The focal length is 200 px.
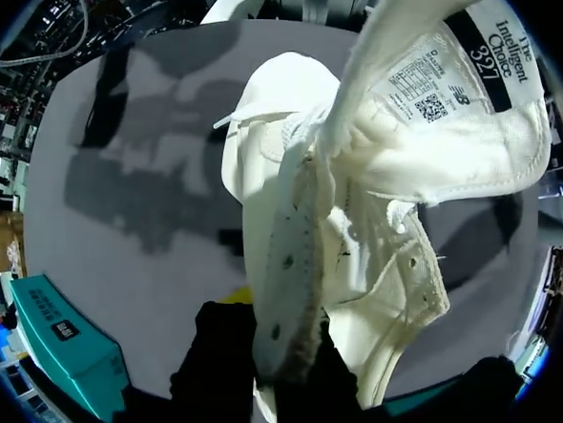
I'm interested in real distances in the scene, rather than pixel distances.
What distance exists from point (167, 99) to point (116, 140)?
0.108 metres

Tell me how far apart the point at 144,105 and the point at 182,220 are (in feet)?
0.641

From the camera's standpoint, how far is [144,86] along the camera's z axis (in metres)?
0.225

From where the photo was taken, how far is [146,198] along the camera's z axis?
0.221m

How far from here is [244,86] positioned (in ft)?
0.725

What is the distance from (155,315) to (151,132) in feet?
0.853

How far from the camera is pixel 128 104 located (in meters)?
0.226

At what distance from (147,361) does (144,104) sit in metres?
0.425

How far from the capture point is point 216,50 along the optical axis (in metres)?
0.224

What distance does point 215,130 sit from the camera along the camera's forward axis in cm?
22.1

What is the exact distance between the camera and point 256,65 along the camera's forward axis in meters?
0.222

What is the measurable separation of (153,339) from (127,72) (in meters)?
0.475

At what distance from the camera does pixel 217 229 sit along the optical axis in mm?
218

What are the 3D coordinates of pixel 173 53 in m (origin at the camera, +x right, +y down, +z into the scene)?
(-0.179, -0.267, 0.226)

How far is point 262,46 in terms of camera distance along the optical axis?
22.2cm

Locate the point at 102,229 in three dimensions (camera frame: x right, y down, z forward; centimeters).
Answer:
(-27.8, 2.9, 22.2)

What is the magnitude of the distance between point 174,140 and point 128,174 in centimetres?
8.8

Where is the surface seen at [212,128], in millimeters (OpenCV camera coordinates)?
(-83, -101, 221)
